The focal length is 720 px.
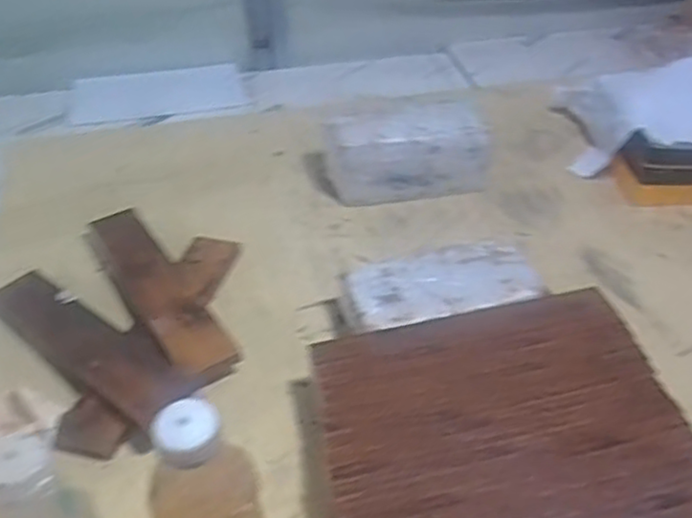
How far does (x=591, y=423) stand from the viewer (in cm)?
60.9

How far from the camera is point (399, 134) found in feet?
3.163

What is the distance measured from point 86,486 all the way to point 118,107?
0.812 meters

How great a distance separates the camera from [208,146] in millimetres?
1114

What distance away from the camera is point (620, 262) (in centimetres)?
88.4

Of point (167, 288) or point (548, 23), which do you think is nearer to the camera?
point (167, 288)

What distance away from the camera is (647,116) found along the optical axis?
4.047 feet

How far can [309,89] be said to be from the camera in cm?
130.7

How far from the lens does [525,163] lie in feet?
3.565

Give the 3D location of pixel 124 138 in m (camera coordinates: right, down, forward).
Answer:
(-0.345, -0.190, 1.127)

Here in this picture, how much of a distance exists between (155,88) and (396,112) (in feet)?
1.775

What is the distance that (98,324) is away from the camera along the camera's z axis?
2.634ft

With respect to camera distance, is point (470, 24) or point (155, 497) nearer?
point (155, 497)

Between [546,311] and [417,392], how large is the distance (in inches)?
6.68

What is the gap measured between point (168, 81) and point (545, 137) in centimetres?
69.7

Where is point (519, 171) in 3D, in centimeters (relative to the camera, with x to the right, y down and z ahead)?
(26.1, -13.2, 107.3)

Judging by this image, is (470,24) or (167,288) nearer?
(167,288)

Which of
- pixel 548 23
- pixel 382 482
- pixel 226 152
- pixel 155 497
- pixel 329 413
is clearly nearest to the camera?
pixel 155 497

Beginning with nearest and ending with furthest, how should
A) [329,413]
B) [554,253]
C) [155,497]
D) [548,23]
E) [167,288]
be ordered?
[155,497] → [329,413] → [167,288] → [554,253] → [548,23]

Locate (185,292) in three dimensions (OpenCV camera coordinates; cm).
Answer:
(-17.5, 3.6, 79.8)

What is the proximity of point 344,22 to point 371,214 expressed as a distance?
1.271 m

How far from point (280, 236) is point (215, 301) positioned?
0.488 feet

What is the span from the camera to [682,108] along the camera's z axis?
1.167 m
